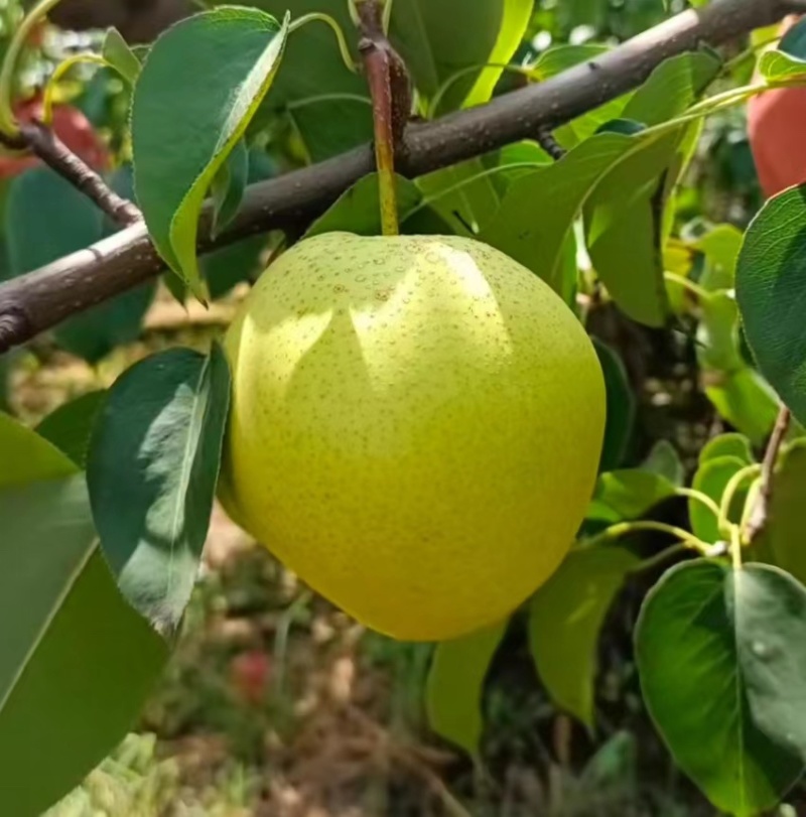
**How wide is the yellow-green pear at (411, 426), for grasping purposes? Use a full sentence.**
The true width of the yellow-green pear at (411, 426) is 8.1 centimetres.

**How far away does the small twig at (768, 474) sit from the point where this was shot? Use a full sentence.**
The camera sees the small twig at (768, 474) at a depth of 50.5 centimetres.

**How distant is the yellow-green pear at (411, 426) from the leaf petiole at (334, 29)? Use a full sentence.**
The distance of the leaf petiole at (334, 29) from the yellow-green pear at (411, 426) is about 12.9 centimetres.

